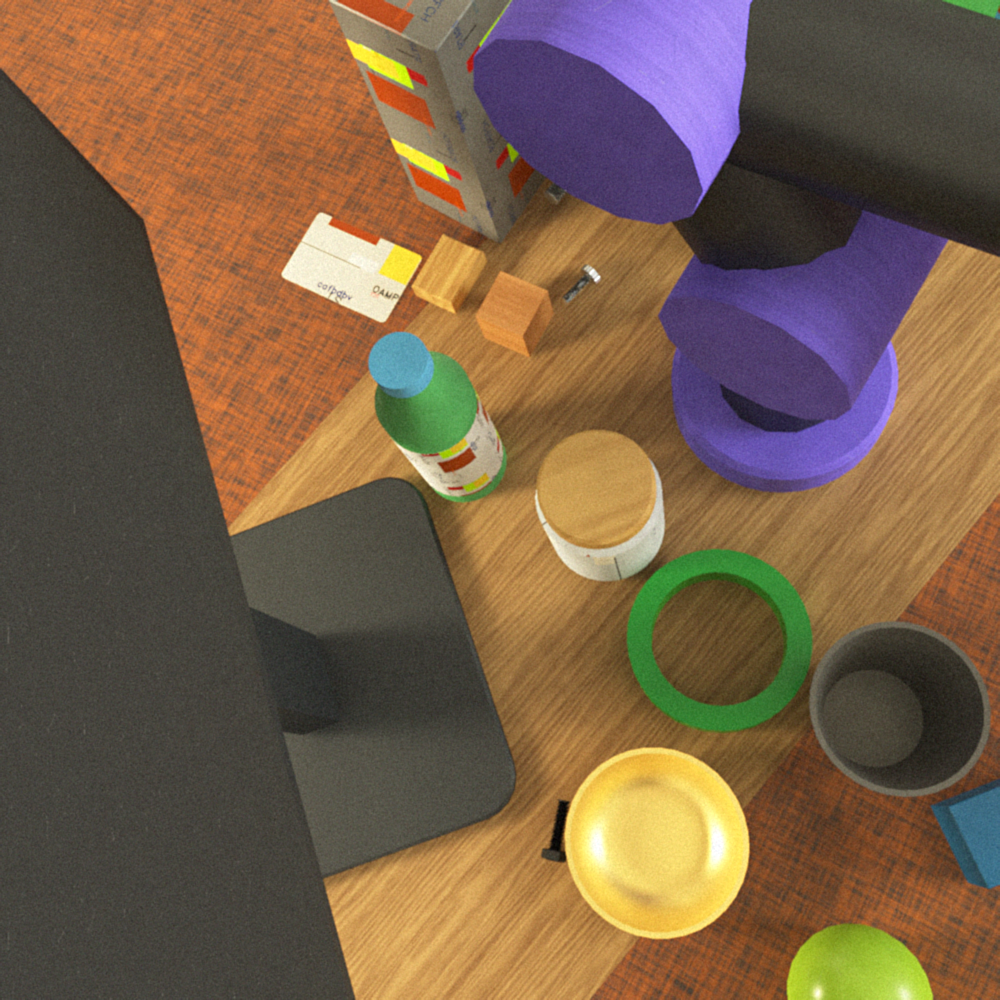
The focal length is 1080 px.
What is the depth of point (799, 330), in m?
0.453
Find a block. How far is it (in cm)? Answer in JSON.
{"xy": [449, 273], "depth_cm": 70.8}
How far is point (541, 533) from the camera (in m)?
0.669
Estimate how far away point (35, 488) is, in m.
0.363
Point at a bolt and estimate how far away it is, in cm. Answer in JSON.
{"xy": [585, 279], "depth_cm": 69.9}
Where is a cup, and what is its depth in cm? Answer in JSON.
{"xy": [900, 709], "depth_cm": 60.4}
